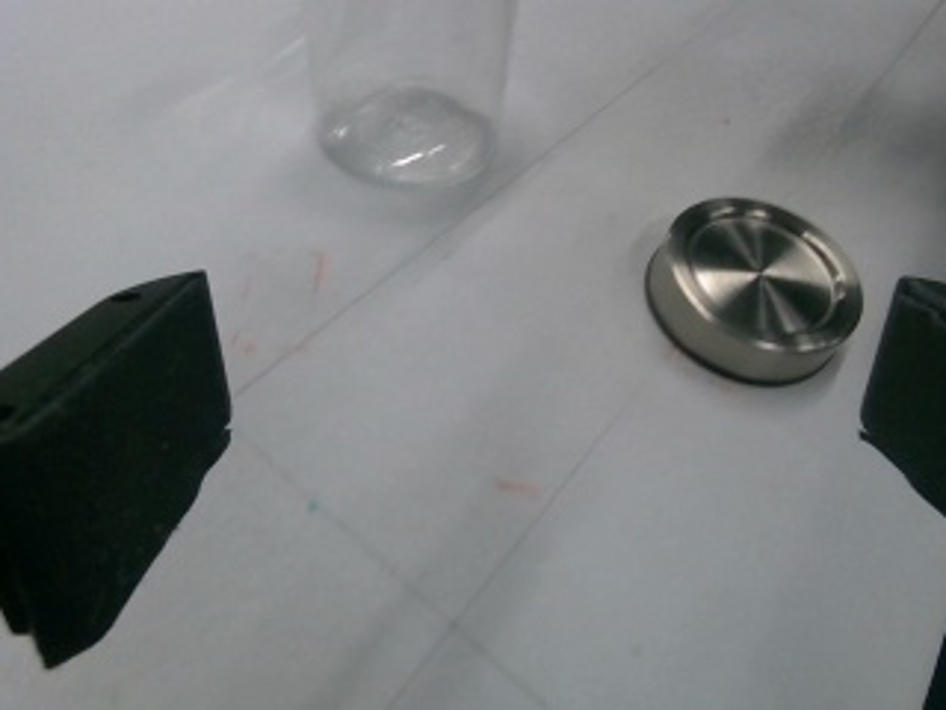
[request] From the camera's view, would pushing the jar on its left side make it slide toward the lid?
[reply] yes
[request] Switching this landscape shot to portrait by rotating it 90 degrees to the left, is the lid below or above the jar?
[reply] above
